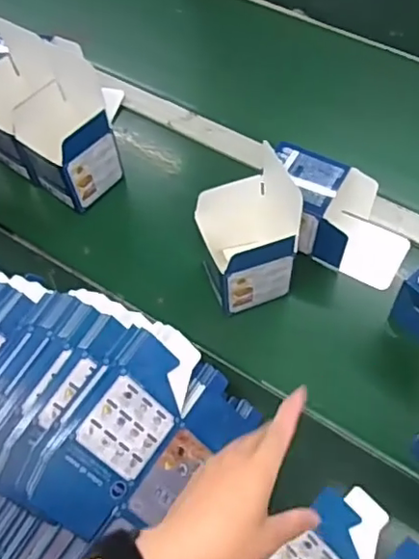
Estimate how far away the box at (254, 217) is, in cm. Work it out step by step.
Opposite edges: (263, 142), (263, 304)
Real size ≈ 17.4 cm
Apparent size = 304 − 142 = 162 px
Focal length ≈ 580 px
Distance = focal length × real size ÷ apparent size = 580 × 17.4 ÷ 162 = 62.3 cm
